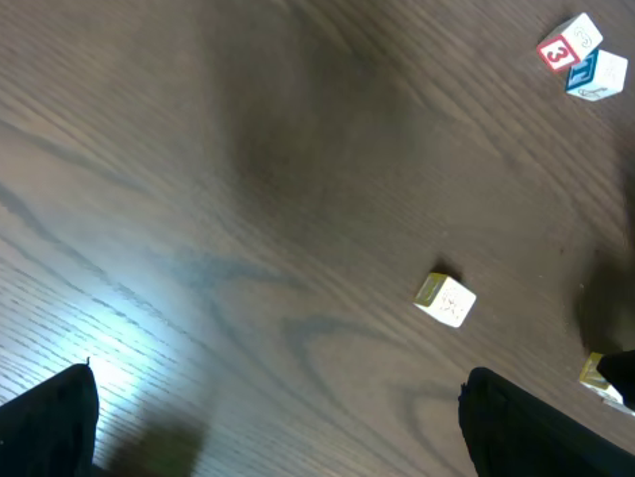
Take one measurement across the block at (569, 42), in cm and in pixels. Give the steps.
True size ≈ 3.3 cm
Opposite edges: (559, 27), (581, 60)
Size in the image = √((581 − 559)² + (60 − 27)²) = 40 px
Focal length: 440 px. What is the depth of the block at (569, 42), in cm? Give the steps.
Distance from the camera = focal length × true size / size in the image = 440 × 3.3 / 40 = 36.3 cm
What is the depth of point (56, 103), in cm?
31.5
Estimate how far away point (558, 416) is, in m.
0.070
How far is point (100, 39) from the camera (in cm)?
32.1
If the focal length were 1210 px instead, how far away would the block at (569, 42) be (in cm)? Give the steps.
Distance from the camera = focal length × true size / size in the image = 1210 × 3.3 / 40 = 99.8 cm
